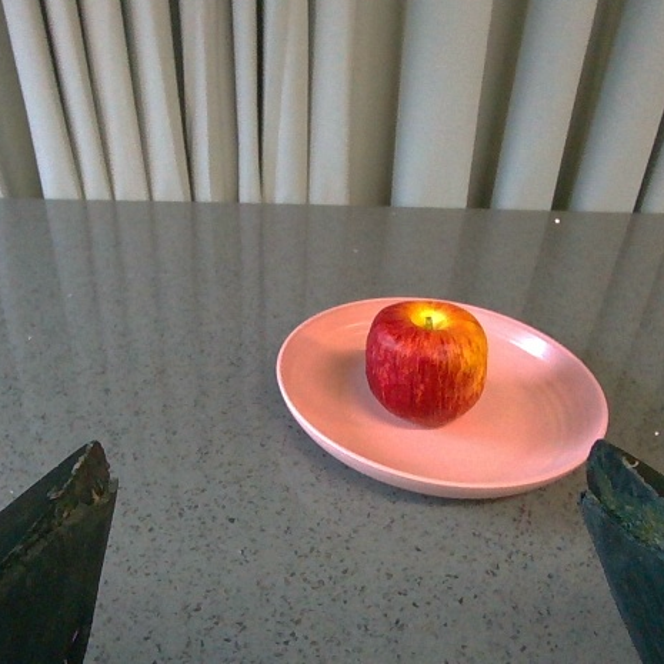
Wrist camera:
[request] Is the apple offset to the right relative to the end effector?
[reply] yes
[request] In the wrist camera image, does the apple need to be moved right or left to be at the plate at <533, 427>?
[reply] right
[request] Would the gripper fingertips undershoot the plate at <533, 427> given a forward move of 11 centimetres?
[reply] yes
